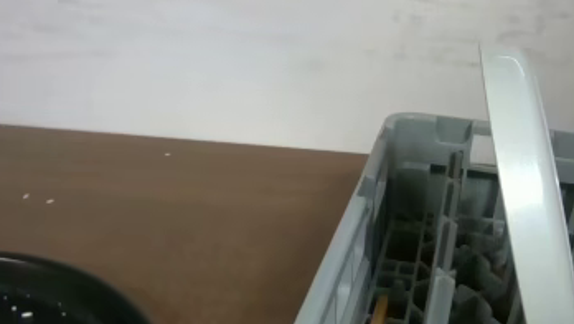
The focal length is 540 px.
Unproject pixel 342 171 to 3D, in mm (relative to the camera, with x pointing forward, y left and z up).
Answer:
(593, -63, -10)

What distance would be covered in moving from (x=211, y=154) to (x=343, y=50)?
0.622ft

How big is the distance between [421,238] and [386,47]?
25.2 centimetres

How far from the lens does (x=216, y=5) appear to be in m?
0.601

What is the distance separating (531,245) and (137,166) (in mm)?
473

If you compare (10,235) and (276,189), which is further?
(276,189)

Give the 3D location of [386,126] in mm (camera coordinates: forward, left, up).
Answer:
(424, -80, 28)

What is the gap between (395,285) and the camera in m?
0.364

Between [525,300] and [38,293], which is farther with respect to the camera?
[38,293]

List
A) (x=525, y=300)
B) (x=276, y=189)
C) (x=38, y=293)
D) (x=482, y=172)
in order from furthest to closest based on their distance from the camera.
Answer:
(x=276, y=189) > (x=482, y=172) > (x=38, y=293) > (x=525, y=300)

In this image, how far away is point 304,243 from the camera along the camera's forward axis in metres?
0.452

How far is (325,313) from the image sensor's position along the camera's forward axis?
0.218m

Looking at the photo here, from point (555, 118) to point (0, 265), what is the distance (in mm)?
552

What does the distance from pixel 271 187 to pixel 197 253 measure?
13.8cm

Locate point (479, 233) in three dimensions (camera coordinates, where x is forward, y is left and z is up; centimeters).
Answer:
(43.4, -16.3, -6.0)

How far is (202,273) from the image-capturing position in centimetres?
41.3

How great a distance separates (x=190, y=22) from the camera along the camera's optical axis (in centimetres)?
61.3

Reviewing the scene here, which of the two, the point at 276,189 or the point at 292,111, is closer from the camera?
the point at 276,189

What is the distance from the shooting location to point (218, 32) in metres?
0.611

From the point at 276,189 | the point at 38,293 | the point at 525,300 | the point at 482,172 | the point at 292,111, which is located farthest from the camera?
the point at 292,111

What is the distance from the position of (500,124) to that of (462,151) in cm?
22.7

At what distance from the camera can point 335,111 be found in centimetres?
62.2

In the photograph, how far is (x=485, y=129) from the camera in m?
0.437
